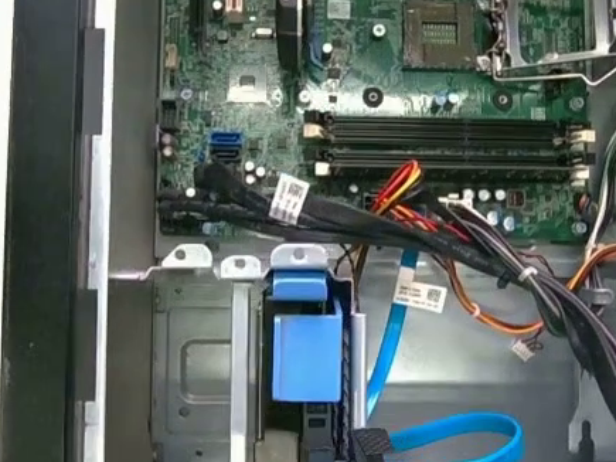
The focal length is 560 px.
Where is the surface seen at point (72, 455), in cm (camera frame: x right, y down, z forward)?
(-6.5, 6.2, 15.4)

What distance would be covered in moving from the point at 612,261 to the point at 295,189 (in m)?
0.173

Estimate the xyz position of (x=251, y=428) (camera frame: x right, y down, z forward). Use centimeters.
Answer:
(-1.8, 6.2, 17.4)

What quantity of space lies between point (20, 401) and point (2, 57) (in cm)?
25.8

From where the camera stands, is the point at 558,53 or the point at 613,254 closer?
the point at 613,254

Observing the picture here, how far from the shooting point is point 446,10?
323mm

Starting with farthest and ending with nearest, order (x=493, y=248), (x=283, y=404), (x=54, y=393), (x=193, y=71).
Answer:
1. (x=193, y=71)
2. (x=493, y=248)
3. (x=283, y=404)
4. (x=54, y=393)

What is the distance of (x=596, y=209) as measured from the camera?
12.49 inches

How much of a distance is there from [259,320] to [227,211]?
0.090 meters

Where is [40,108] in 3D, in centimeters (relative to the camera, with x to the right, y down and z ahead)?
(-7.5, -3.4, 15.6)

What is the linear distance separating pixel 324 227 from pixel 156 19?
0.161 meters

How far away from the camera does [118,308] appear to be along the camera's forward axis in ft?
0.815

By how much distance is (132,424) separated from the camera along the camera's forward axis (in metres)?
0.265

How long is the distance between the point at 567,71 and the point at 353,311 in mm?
217

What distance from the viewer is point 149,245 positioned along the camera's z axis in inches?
11.96

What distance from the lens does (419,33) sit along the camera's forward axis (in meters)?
0.322

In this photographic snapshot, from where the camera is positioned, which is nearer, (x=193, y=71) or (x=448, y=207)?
(x=448, y=207)

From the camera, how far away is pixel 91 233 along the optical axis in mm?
161

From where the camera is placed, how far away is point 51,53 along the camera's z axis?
15.7 centimetres

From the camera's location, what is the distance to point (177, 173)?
31.2 centimetres

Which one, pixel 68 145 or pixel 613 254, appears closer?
pixel 68 145

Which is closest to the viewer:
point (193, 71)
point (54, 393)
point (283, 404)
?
point (54, 393)

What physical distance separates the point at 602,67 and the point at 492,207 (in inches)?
3.77
